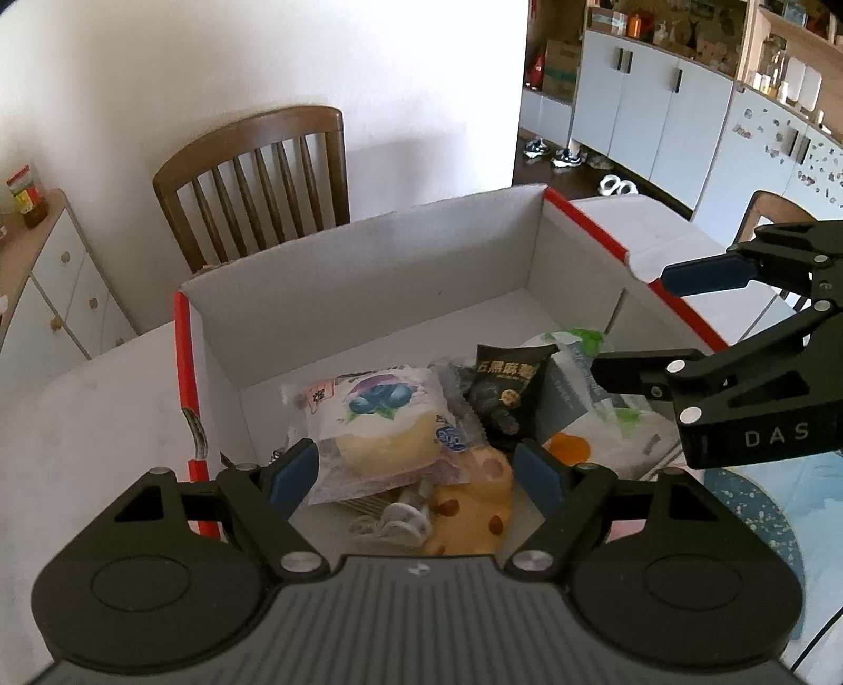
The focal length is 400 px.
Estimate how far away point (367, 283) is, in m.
0.27
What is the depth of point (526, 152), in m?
2.36
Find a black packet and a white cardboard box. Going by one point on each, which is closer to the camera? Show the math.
Black packet: at (505, 391), depth ≈ 21.8 cm
White cardboard box: at (505, 267), depth ≈ 32.6 cm
Comparison: 21.8 < 32.6
Closer to the camera: black packet
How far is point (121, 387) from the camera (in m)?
0.29
